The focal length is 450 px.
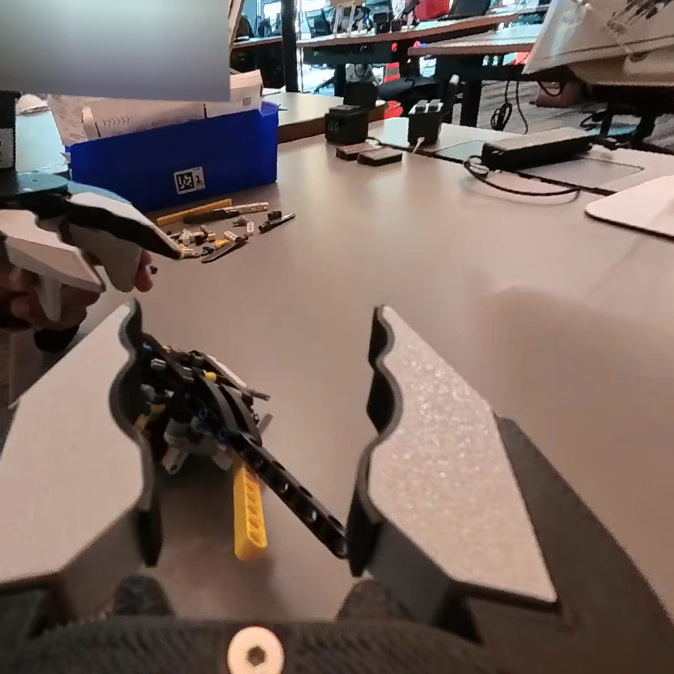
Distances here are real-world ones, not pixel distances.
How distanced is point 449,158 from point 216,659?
2.493ft

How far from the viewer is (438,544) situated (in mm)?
69

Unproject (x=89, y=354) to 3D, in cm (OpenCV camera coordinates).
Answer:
(-5.8, 0.4, 9.7)

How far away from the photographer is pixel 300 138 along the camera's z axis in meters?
0.923

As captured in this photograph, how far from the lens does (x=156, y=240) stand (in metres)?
0.257

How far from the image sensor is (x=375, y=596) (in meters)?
0.060

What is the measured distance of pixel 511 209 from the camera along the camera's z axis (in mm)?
534

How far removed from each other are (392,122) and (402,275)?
67.5 centimetres

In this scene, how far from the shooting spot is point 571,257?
1.420 ft

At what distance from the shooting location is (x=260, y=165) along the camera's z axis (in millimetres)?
644

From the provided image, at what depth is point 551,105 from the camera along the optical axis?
4361mm

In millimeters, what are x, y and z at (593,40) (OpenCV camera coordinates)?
(204, -245, 423)

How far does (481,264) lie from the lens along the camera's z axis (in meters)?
0.427

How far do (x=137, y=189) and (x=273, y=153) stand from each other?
198 millimetres

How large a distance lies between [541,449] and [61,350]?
333 mm

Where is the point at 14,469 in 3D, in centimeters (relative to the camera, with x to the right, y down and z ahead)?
(-5.4, 2.2, 6.8)
